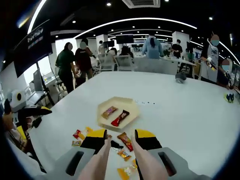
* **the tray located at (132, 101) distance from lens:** 43 centimetres
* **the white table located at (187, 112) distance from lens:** 31 centimetres
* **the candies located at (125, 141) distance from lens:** 25 centimetres
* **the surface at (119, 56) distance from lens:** 171 centimetres
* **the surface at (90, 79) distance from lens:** 87 centimetres
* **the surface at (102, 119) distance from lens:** 35 centimetres
